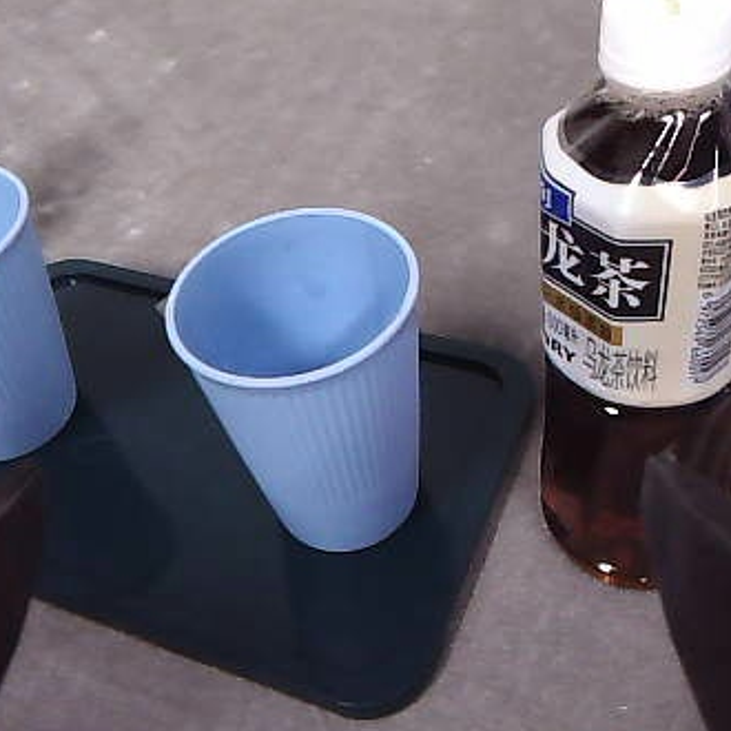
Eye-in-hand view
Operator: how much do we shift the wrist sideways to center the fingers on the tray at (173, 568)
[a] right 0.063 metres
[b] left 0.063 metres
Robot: b
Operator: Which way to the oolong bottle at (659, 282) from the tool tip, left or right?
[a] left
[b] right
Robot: b
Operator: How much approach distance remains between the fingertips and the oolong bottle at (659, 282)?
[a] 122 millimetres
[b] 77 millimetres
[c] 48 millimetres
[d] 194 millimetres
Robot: a
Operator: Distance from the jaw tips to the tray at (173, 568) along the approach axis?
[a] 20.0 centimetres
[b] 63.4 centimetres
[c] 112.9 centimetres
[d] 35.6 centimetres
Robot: a
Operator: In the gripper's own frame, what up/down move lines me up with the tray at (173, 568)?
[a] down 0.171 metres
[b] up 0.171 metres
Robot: a
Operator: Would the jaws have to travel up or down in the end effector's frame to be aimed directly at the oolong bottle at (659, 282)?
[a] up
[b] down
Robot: b
